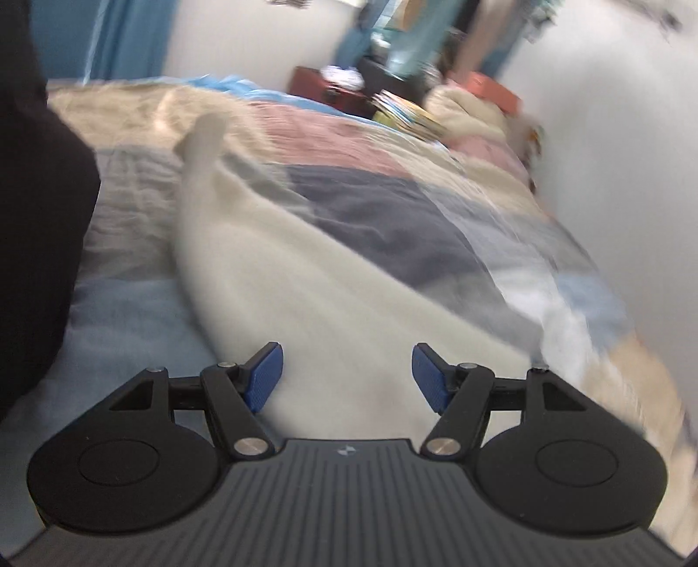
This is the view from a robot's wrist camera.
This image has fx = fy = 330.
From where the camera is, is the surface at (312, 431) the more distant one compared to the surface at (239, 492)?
yes
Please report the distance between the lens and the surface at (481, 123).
It's 135.5 cm away.
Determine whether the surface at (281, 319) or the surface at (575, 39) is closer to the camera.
The surface at (281, 319) is closer to the camera.
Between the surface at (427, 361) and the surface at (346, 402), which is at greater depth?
Looks like the surface at (346, 402).
